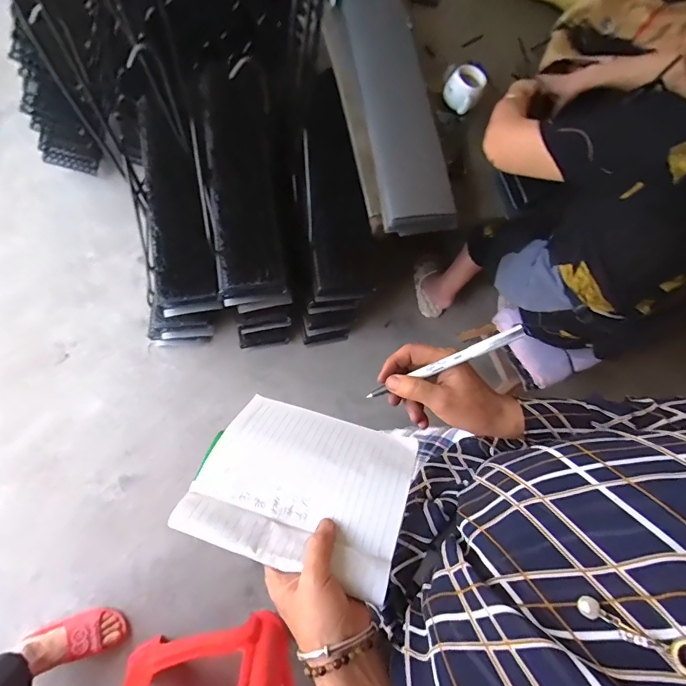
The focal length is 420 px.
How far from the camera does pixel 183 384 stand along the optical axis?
1.30m

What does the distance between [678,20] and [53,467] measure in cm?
213.9

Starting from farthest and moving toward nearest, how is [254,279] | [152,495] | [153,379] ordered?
[153,379], [152,495], [254,279]

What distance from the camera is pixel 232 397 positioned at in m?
1.30

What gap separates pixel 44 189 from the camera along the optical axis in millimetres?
1388

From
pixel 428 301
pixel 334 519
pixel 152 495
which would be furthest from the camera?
pixel 428 301

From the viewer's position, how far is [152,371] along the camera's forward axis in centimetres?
129.4

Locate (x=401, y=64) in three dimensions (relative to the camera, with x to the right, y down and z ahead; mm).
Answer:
(139, -662, 1002)

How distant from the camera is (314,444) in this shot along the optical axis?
438 millimetres

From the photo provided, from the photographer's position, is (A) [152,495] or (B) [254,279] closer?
(B) [254,279]

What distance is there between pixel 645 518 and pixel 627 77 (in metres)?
1.19

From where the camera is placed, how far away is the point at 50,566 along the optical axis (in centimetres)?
112.8

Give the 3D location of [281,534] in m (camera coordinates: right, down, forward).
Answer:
(-0.055, 0.171, 0.376)

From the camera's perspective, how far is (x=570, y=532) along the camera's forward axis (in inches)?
10.12

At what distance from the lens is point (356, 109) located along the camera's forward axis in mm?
1039

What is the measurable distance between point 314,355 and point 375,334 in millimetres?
229

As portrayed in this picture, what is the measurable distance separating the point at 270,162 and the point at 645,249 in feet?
4.33

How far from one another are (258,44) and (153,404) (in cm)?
105.4

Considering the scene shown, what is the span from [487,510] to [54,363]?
4.292 ft

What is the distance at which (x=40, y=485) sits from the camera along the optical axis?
3.890 ft

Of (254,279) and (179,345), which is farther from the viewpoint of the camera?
(179,345)

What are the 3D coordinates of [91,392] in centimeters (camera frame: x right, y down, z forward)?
(-73.1, 14.3, 122.6)

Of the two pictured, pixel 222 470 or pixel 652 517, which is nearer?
pixel 652 517
